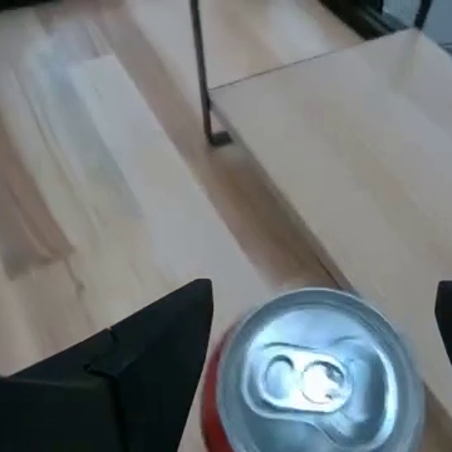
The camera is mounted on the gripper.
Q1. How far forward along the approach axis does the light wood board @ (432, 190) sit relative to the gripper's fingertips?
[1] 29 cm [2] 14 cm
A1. 2

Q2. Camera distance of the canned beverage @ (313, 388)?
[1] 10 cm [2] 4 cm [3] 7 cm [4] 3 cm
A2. 1

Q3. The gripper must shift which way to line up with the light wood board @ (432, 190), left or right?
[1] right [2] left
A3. 1

